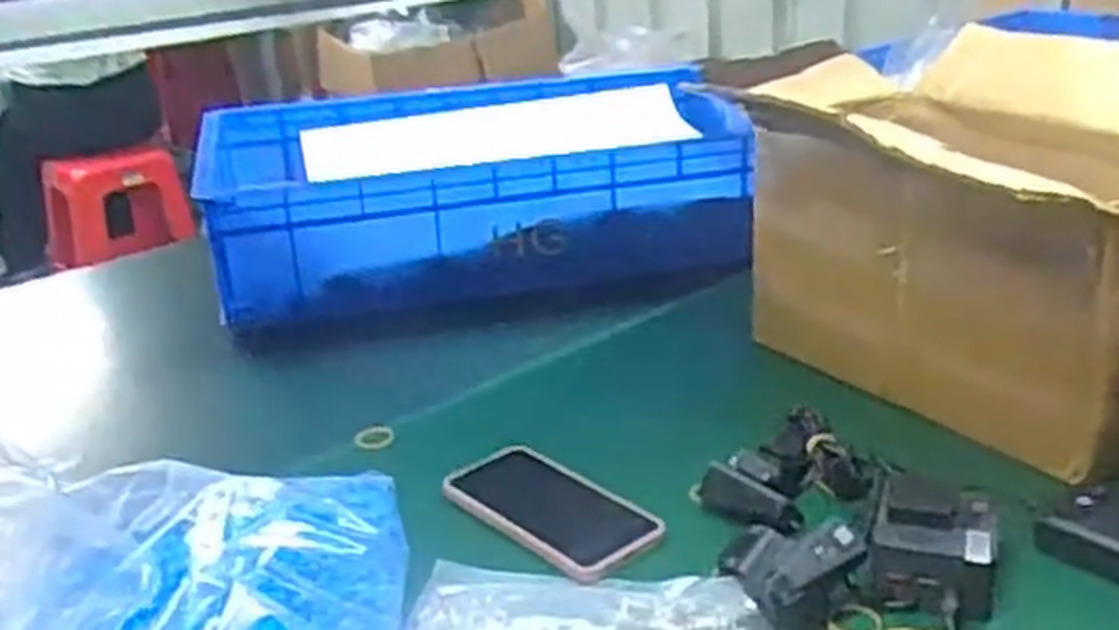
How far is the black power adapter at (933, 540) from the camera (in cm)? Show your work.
Endpoints: (946, 485), (946, 629)
Real size ≈ 9.0 cm
Size in pixels = 629 - 485 = 144 px
Focal length ≈ 1170 px
Depth = focal length × real size / size in pixels = 1170 × 9.0 / 144 = 73.1 cm
